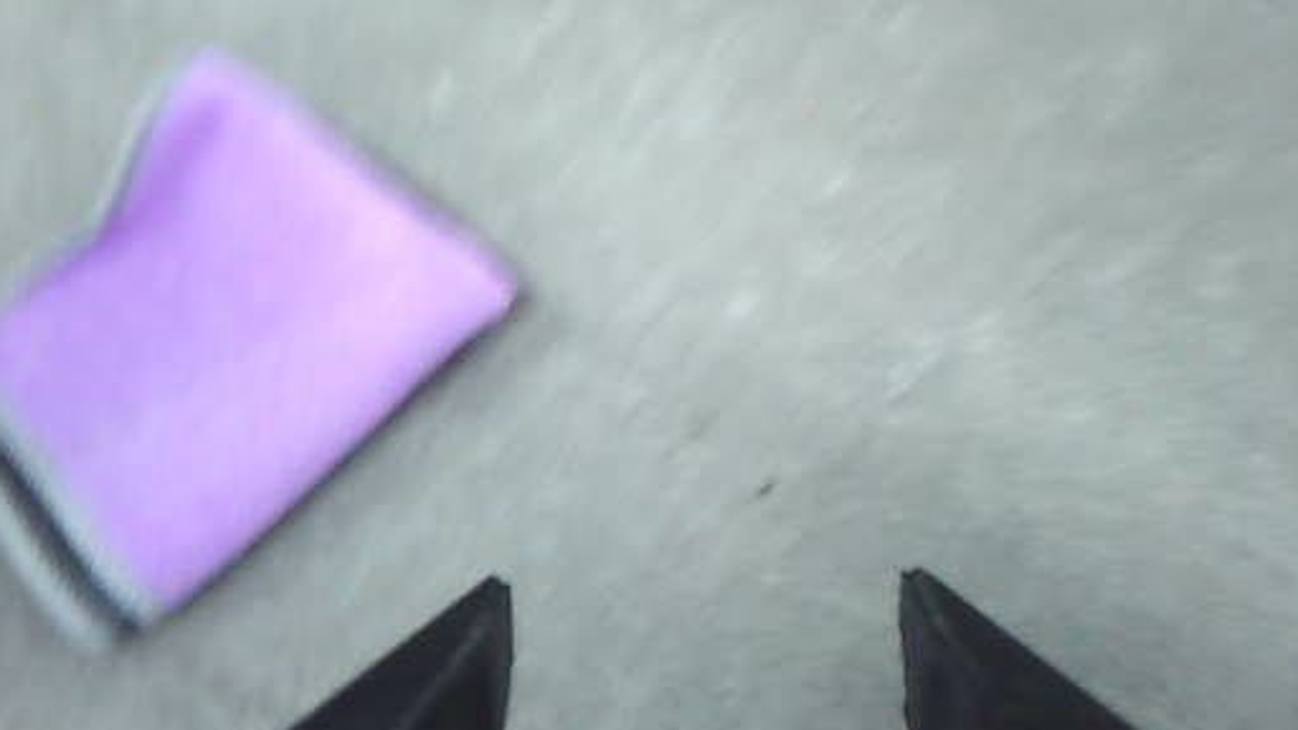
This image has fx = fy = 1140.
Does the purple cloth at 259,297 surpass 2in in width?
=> Yes.
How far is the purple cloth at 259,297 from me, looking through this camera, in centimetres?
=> Roughly 31.1cm.
